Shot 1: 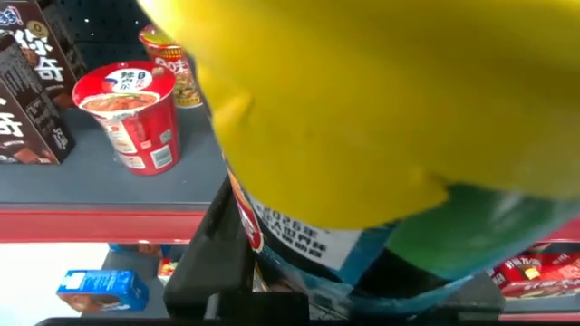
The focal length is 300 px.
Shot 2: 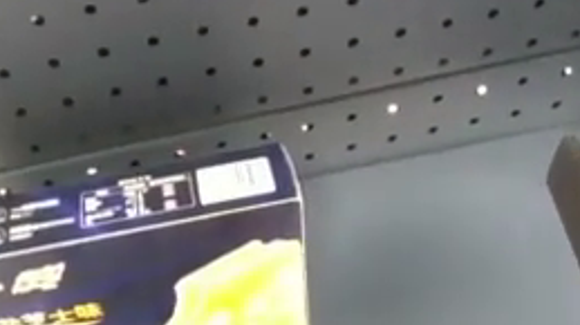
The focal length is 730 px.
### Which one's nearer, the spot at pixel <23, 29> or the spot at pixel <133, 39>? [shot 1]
spot at pixel <23, 29>

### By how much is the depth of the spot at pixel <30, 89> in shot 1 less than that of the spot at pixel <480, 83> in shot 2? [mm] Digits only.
136

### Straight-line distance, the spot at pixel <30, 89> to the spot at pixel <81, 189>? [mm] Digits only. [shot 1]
115

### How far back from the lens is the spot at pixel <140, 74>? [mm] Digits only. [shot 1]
316

